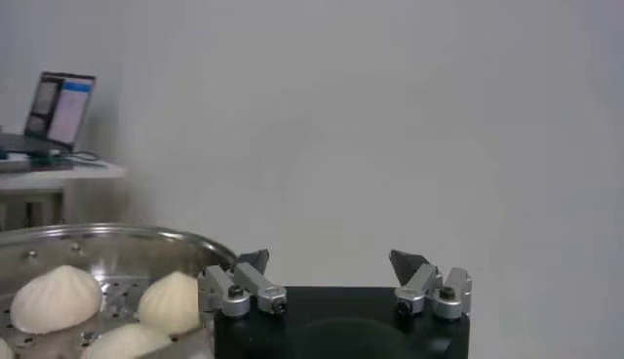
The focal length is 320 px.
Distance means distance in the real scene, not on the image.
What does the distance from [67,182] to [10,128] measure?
1.384 feet

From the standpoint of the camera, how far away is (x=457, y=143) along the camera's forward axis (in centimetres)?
42.2

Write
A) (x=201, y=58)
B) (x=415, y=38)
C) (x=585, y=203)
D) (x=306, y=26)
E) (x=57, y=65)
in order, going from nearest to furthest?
(x=585, y=203)
(x=415, y=38)
(x=306, y=26)
(x=201, y=58)
(x=57, y=65)

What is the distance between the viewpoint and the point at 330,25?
21.56 inches

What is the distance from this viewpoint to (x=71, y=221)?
1321mm

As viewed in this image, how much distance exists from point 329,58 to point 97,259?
18.30 inches

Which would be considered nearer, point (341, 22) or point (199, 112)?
point (341, 22)

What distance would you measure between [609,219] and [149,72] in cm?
104.6

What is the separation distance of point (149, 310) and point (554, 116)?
1.620 ft

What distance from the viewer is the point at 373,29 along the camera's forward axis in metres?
0.498

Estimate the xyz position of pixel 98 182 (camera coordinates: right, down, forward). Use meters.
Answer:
(-0.788, 0.007, 1.151)

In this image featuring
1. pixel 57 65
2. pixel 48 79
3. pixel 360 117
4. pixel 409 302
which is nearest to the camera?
pixel 409 302

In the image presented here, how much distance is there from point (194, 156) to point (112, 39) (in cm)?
61.4

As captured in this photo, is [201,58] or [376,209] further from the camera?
[201,58]

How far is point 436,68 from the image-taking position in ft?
1.443

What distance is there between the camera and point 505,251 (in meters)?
0.389

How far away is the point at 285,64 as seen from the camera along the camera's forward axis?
1.998ft

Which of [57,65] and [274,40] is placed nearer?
[274,40]

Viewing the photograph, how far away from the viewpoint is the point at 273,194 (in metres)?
0.631

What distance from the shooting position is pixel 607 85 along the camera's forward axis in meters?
0.334

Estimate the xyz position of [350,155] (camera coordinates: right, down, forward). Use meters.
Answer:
(0.057, -0.041, 0.523)

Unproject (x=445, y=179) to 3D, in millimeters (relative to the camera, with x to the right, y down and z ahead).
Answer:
(176, -1, 432)

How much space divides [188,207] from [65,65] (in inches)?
40.01
